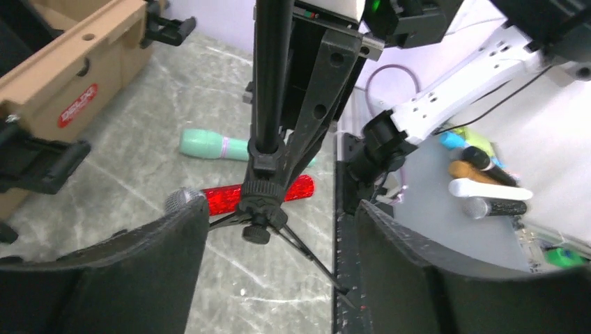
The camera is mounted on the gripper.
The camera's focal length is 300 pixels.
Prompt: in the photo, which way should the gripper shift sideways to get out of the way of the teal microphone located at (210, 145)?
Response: right

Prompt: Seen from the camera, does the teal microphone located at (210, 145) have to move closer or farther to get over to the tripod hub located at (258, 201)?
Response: closer

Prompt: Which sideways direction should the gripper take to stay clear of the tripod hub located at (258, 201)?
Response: right

